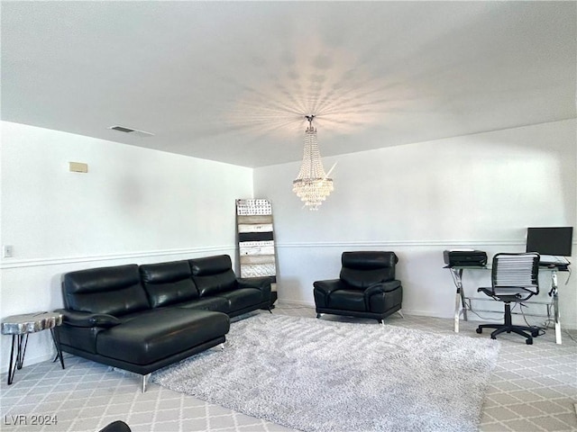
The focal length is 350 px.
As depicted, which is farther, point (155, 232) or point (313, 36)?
point (155, 232)

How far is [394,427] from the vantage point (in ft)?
7.04

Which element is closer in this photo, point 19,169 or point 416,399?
point 416,399

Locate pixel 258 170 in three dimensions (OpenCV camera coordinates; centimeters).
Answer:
(-57, -86, 660)

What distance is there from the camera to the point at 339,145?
504 cm

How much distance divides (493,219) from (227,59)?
3.93 m

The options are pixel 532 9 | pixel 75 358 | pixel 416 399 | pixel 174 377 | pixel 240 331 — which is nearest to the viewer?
pixel 532 9

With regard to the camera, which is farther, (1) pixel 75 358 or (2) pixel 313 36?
(1) pixel 75 358

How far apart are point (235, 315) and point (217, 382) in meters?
1.74

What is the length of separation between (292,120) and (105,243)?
2.70m

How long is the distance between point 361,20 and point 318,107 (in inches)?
55.1

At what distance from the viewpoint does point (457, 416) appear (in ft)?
7.39

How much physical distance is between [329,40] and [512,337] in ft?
11.9

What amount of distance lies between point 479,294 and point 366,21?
12.9 ft

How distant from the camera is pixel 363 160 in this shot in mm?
5492

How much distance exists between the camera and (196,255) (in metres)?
5.52

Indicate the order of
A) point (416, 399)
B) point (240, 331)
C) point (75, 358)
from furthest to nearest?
point (240, 331), point (75, 358), point (416, 399)

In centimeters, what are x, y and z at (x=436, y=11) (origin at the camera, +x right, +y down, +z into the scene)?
(80, -111, 189)

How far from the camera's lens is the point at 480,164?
15.2 feet

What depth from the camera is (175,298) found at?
4398 millimetres

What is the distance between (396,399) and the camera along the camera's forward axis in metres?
2.50

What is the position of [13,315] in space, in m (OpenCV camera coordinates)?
(-2.64, 0.96, 3.38)

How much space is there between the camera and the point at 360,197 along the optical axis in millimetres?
5543
